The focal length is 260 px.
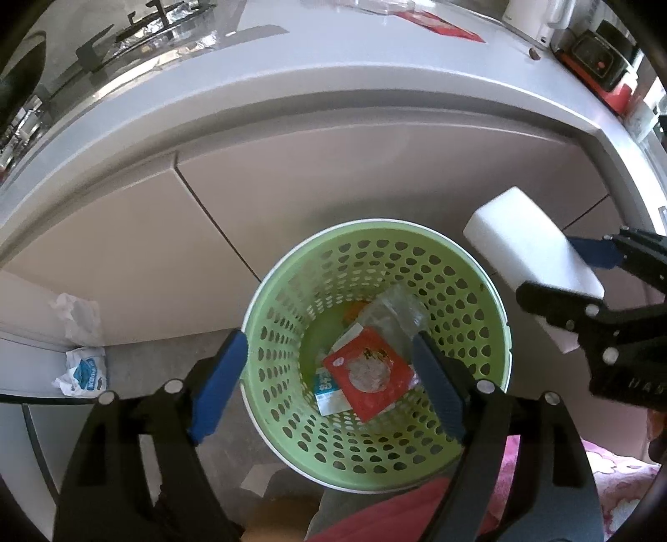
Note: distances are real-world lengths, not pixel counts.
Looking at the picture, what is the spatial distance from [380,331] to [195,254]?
281mm

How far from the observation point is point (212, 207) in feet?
0.704

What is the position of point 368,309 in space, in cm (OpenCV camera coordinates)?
(5.8, 5.7, 37.6)

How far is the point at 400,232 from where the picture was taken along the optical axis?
25.3 cm

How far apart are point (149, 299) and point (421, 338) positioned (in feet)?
1.588

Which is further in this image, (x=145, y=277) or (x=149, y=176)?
(x=145, y=277)

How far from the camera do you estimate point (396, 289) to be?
1.160 feet

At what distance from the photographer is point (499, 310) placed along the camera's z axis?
8.69 inches

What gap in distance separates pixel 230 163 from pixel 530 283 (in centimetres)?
21.0

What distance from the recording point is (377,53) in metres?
0.117

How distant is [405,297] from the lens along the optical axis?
13.86 inches

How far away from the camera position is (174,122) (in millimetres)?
110

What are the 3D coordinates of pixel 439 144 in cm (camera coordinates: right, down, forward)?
(9.7, -11.3, 19.3)

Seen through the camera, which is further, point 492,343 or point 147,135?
point 492,343

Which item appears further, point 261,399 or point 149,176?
point 261,399

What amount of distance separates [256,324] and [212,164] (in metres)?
0.141

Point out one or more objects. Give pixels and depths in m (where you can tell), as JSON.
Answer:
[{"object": "block", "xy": [530, 249], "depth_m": 0.111}, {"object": "foil-lined stove", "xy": [146, 33]}, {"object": "crumpled white-and-blue bag", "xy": [84, 370]}, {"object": "green perforated basket", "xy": [291, 333]}, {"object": "blue-and-white carton scrap", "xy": [327, 390], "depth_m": 0.341}, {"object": "grey counter", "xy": [333, 87], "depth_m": 0.119}]

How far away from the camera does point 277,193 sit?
0.223m
